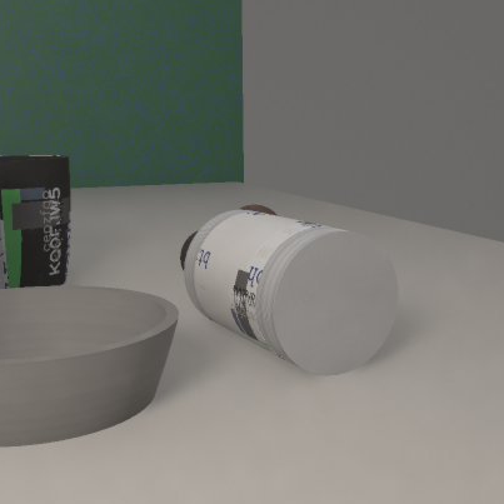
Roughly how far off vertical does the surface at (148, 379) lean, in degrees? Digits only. 19
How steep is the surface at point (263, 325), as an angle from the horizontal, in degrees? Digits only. 74
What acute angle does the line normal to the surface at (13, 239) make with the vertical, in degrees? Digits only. 86
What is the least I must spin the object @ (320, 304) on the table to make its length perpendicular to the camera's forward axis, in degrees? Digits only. 63
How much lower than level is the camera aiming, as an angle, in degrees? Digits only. 9
